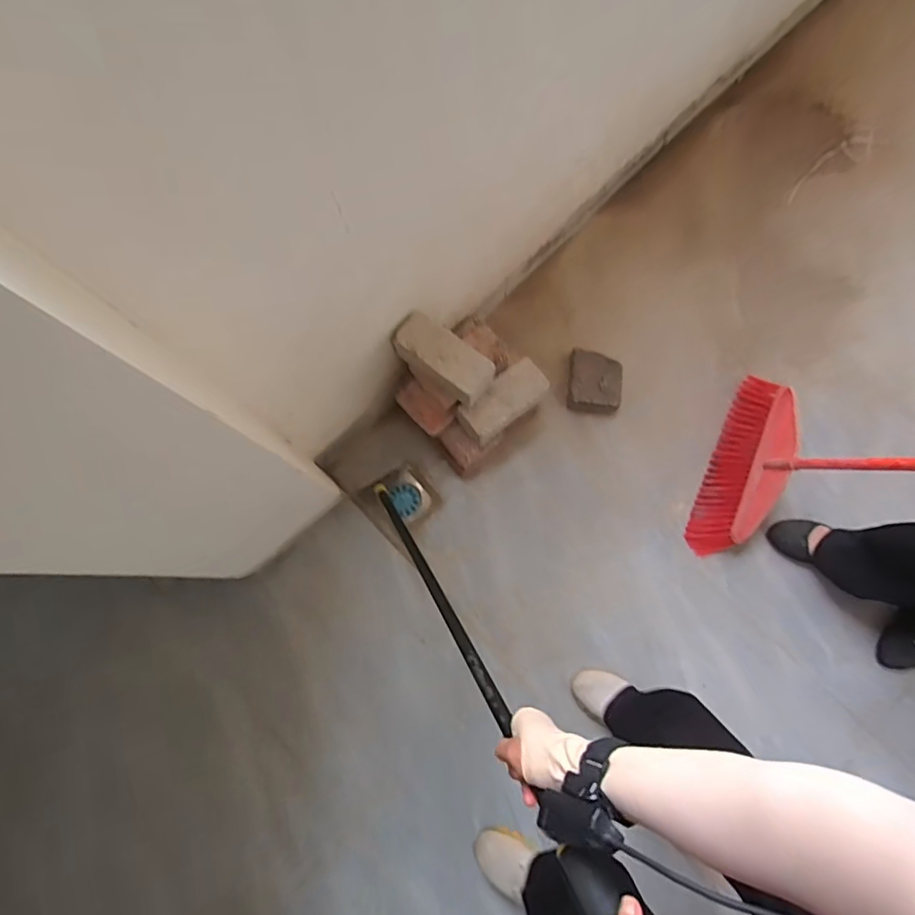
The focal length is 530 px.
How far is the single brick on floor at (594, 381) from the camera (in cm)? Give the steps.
Endpoints: (594, 351), (594, 414)
Real span ≈ 14.5 cm
Span in pixels = 414 - 351 = 63 px
Depth = focal length * real span / span in pixels = 530 * 14.5 / 63 = 122.0 cm
